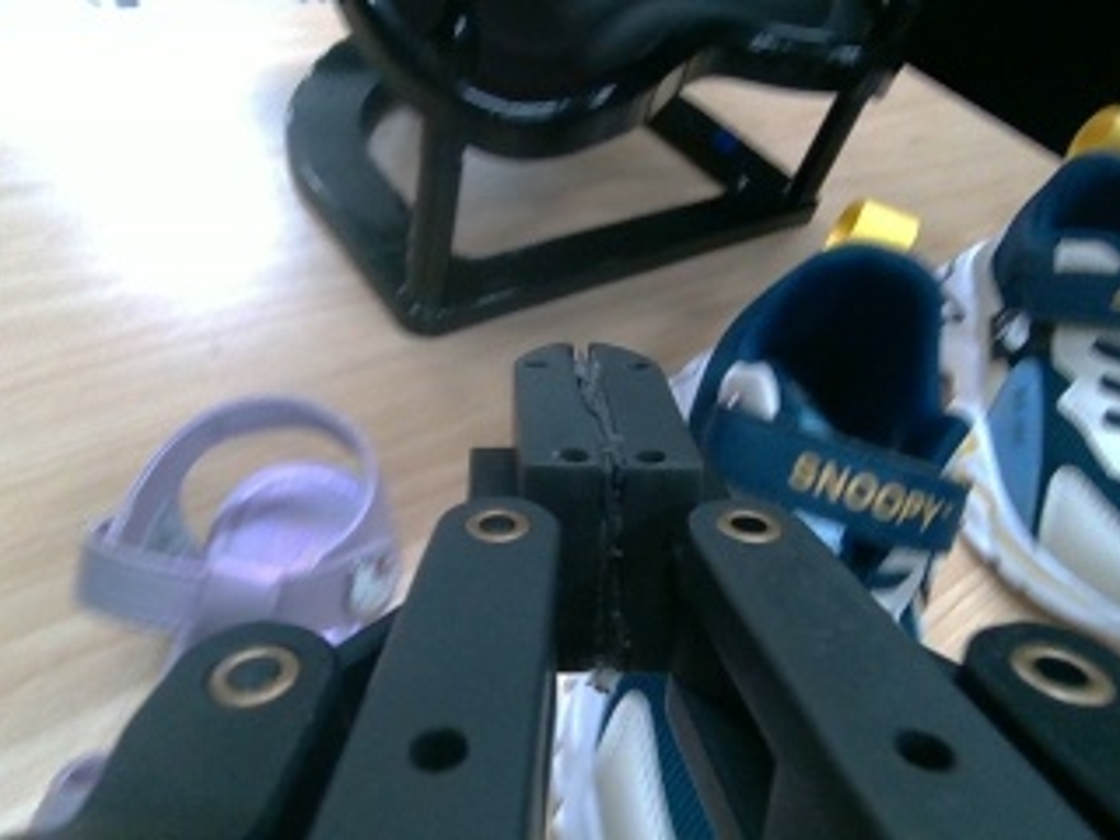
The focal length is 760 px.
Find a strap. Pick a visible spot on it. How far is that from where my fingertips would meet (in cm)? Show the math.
Where the fingertips would meet: at (565, 386), depth ~ 10.8 cm
Strap: at (838, 481), depth ~ 18.2 cm
Forward = object depth - fingertip depth = 18.2 - 10.8 = 7.4 cm
Right of the fingertips ~ 6.9 cm
Down from the fingertips ~ 1.9 cm
Total distance = sqrt(forward**2 + right**2 + down**2) = sqrt(7.4**2 + 6.9**2 + 1.9**2) = 10.3 cm
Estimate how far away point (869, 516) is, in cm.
18.3
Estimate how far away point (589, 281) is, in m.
0.356
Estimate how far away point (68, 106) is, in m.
0.373
